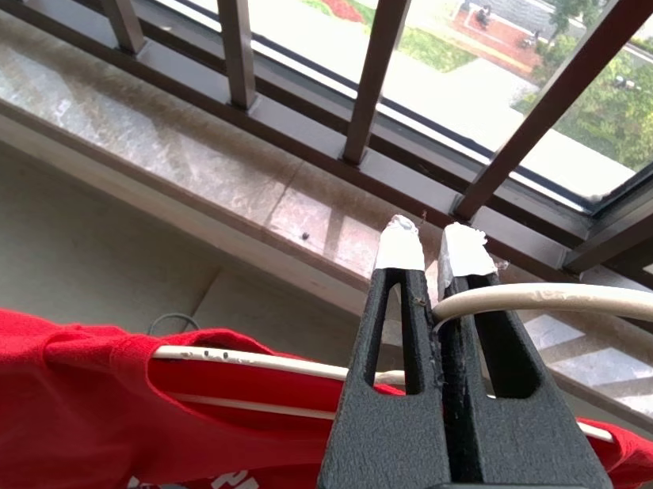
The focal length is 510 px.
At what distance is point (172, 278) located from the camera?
2.467 ft

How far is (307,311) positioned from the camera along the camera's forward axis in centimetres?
75.0

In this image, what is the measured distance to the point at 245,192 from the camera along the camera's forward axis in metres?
0.616

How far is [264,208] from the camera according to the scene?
610 mm

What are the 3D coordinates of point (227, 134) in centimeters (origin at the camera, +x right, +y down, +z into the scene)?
(-11.7, -13.3, 64.2)

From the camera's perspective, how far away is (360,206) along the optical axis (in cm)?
62.0

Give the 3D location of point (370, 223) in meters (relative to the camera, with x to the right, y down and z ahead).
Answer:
(0.054, -0.025, 0.613)

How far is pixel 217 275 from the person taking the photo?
75.7cm

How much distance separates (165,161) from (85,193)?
0.220 metres

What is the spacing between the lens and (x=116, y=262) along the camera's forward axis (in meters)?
0.752

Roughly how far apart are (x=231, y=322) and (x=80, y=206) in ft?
0.888

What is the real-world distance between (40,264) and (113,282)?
10.0 cm

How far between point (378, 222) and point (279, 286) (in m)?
0.211

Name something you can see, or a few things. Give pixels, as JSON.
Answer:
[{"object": "hanger", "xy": [590, 300]}]

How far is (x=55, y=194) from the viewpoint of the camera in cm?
77.6
